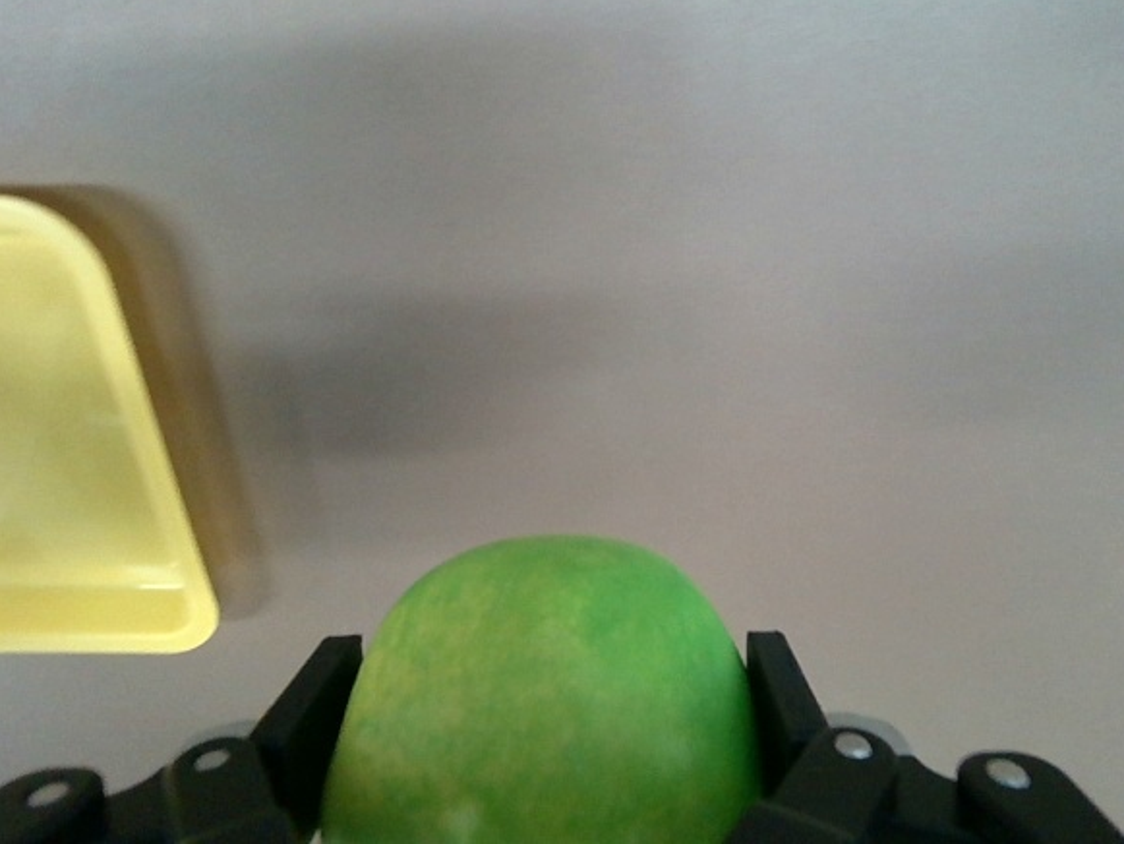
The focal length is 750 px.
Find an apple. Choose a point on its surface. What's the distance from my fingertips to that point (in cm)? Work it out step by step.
Where the fingertips would meet: at (554, 655), depth: about 16.4 cm
Apple: at (550, 697), depth: about 11.2 cm
Forward = object depth - fingertip depth = 11.2 - 16.4 = -5.2 cm
Right of the fingertips: about 0.3 cm
Down from the fingertips: about -1.3 cm
Distance = sqrt(forward^2 + right^2 + down^2) = sqrt((-5.2)^2 + 0.3^2 + (-1.3)^2) = 5.4 cm
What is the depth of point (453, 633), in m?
0.120
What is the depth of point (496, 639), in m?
0.117
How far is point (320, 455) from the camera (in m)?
0.398
